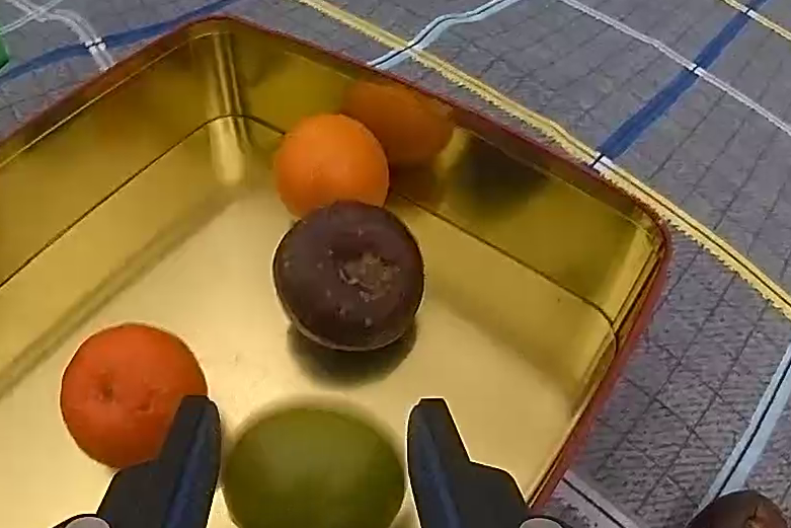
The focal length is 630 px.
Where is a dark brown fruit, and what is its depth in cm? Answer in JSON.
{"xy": [348, 271], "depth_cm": 16.5}
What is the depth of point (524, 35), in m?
0.28
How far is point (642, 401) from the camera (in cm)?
16.0
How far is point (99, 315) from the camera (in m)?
0.19
